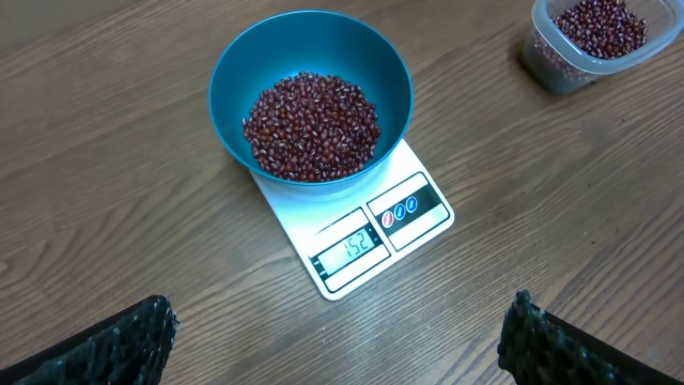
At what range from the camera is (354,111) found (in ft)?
1.106

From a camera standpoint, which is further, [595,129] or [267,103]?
[595,129]

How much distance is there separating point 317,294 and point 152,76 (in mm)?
316

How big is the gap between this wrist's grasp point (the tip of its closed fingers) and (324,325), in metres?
0.243

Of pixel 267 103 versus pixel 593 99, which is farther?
pixel 593 99

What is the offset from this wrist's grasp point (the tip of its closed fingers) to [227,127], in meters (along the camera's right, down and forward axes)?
(-0.098, -0.089, 0.198)

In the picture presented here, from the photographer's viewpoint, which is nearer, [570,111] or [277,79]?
[277,79]

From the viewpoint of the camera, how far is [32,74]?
1.305ft

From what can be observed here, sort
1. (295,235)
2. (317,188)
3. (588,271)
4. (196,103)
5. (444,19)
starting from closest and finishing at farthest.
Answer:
(317,188)
(295,235)
(588,271)
(196,103)
(444,19)

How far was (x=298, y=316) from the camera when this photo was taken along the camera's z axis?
32.3 cm

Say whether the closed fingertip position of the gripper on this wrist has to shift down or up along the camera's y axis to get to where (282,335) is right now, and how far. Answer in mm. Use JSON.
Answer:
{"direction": "down", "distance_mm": 96}

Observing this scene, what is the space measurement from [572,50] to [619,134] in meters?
0.132

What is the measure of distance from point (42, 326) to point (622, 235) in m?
0.575

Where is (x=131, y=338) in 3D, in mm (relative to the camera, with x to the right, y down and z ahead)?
(-48, 33, 77)

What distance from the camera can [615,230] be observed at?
14.36 inches

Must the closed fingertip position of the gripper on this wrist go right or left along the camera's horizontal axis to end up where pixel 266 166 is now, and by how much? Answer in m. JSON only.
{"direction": "left", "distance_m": 0.069}

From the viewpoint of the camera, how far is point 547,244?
14.03 inches

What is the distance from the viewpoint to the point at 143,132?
0.379 meters

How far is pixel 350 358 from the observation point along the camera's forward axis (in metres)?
0.313

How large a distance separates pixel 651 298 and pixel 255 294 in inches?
15.37

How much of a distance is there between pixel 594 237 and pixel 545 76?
0.188 metres

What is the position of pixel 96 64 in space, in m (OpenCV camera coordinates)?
(-0.292, -0.152, 0.406)

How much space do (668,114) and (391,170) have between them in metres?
0.357

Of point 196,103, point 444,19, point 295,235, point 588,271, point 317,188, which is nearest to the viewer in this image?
point 317,188

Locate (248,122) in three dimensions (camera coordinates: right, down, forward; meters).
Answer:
(-0.091, -0.067, 0.330)

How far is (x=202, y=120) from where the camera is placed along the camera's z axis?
387 mm

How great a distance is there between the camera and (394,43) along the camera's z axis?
434 mm
